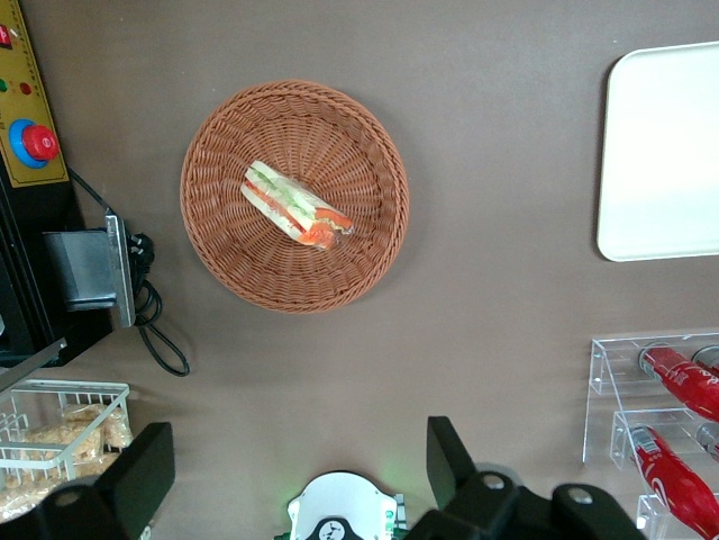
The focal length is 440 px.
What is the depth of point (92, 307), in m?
0.59
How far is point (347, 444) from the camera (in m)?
0.72
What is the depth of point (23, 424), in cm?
73.8
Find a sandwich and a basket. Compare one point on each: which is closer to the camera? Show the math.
Sandwich: at (293, 206), depth ≈ 49.3 cm
Basket: at (337, 125), depth ≈ 55.8 cm
Comparison: 49.3 < 55.8
Closer: sandwich
